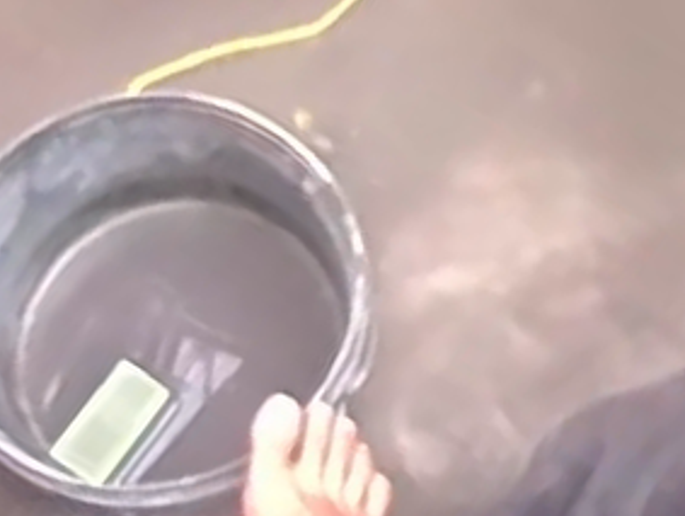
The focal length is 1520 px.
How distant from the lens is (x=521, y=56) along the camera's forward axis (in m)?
1.46

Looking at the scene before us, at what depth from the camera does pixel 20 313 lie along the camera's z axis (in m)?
1.23

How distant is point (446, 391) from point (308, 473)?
440mm

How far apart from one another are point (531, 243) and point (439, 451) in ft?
0.70

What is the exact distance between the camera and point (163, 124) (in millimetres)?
1170

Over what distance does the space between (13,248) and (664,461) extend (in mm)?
744

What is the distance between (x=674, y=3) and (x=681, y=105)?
10.1cm

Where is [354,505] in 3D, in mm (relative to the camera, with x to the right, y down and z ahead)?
(8, 155, 945)

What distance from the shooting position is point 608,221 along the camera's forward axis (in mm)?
1411

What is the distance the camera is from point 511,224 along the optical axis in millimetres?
1416

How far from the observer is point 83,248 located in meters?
1.27

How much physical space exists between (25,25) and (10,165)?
16.17 inches

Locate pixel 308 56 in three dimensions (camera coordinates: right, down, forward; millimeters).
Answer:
(-32, -190, 1461)

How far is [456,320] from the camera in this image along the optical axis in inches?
54.25

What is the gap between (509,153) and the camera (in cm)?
144.3

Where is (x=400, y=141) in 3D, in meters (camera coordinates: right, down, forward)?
(0.056, -0.110, 1.452)

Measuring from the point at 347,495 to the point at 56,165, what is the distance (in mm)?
369

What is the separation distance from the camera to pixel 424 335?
4.518 feet
